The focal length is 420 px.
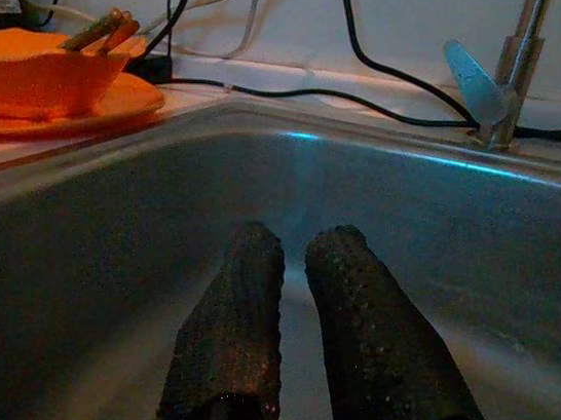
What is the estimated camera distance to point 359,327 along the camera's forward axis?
2.64 inches

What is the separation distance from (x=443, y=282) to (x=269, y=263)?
32.6 cm

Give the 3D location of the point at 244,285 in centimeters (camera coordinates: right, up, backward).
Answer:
(-0.7, -1.4, -7.3)

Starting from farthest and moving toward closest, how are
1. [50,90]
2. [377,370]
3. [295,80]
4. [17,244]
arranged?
[295,80]
[50,90]
[17,244]
[377,370]

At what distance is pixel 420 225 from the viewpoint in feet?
1.192

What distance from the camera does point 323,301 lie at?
0.082 m

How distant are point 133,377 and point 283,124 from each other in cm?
25.8

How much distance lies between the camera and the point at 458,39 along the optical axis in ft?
1.253

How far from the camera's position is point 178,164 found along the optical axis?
35.0 cm

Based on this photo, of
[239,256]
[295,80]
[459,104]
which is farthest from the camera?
[295,80]

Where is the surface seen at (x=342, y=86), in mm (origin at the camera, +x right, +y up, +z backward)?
(67, 134, -448)

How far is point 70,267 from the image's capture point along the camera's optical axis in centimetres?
27.8

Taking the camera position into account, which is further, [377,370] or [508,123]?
[508,123]

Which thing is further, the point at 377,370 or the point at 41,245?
the point at 41,245

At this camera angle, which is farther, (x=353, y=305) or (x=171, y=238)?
(x=171, y=238)

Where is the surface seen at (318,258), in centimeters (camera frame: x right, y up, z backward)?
(0.8, -1.1, -9.1)

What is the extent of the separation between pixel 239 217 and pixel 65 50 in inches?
7.92

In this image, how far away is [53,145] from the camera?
303 millimetres

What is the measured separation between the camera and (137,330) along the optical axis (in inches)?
13.46

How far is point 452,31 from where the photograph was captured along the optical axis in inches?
15.03

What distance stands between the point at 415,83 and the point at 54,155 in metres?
0.311

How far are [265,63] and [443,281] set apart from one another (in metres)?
0.315

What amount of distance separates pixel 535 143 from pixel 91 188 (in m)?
0.372
